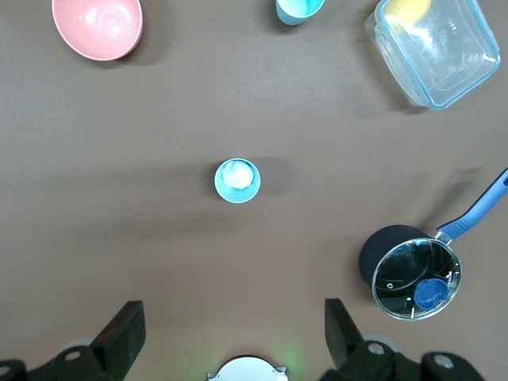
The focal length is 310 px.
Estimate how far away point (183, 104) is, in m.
0.569
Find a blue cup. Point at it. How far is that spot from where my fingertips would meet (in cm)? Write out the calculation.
Where the fingertips would meet: at (235, 303), depth ≈ 16.4 cm
Blue cup: at (233, 194), depth ≈ 58.9 cm
Ahead = object depth − fingertip depth = 58.9 − 16.4 = 42.5 cm
Right of the fingertips ≈ -3.2 cm
Down from the fingertips ≈ -5.4 cm
Straight-line distance = √(ahead² + right² + down²) = √(42.5² + (-3.2)² + (-5.4)²) = 43.0 cm
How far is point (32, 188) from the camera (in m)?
0.597
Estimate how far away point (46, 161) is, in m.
0.585
